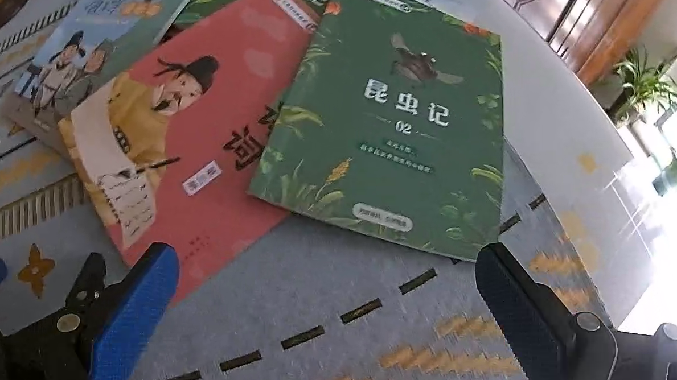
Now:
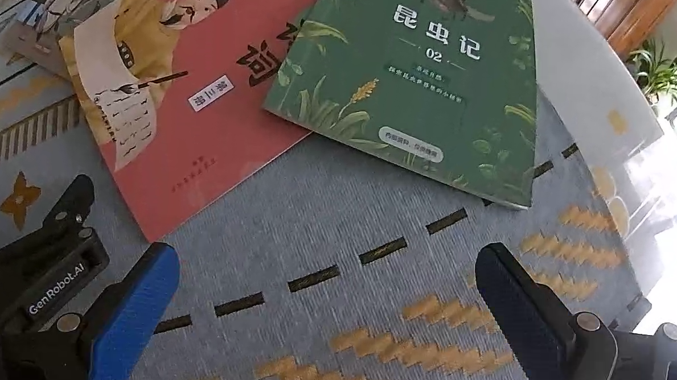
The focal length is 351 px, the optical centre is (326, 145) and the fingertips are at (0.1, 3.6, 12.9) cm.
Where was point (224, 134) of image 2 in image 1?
[217, 216]
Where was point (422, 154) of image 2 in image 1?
[393, 225]
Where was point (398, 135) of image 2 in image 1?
[370, 210]
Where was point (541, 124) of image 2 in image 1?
[508, 181]
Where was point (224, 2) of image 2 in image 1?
[207, 87]
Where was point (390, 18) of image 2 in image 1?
[361, 94]
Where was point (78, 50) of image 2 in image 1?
[77, 134]
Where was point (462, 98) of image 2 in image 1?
[430, 167]
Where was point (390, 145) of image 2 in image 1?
[364, 220]
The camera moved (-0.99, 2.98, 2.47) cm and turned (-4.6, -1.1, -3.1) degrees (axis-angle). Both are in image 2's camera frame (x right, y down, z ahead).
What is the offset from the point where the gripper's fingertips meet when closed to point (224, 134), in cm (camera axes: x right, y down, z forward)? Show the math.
In image 1: (217, 216)
Lens distortion: too large to triangulate
Depth ~ 18.8 cm
Right of the camera = (x - centre x) * depth / focal length = (224 - 326) * 18.8 / 351 = -5.5 cm
Down from the camera = (y - centre y) * depth / focal length = (134 - 145) * 18.8 / 351 = -0.6 cm
From the fingertips = (right, down, depth) - fingertips = (-5.5, -0.6, 18.8) - (0.1, 3.6, 12.9) = (-5.6, -4.2, 5.9) cm
Would the fingertips close on that exact spot? no
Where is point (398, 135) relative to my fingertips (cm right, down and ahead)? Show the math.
In image 1: (370, 210)
Lens distortion: small
Corrected for the turn = (370, 210) rotated by (4.6, 1.1, 3.1) degrees = (374, 184)
Parallax in y = 184 - 135 = 49 px
Pixels from centre = 184 - 145 = 39 px
Depth = (focal length * move down - pixels from centre * move ahead) / parallax = (351 * 2.98 - 39 * 2.47) / 49 = (1045.98 - 96.33) / 49 = 949.65 / 49 = 19.4 cm
Right of the camera = (x - centre x) * depth / focal length = (398 - 326) * 19.4 / 351 = 4.0 cm
Down from the camera = (y - centre y) * depth / focal length = (135 - 145) * 19.4 / 351 = -0.6 cm
From the fingertips = (right, down, depth) - fingertips = (4.0, -0.6, 19.4) - (0.1, 3.6, 12.9) = (3.9, -4.2, 6.5) cm
Would the fingertips close on that exact spot? no
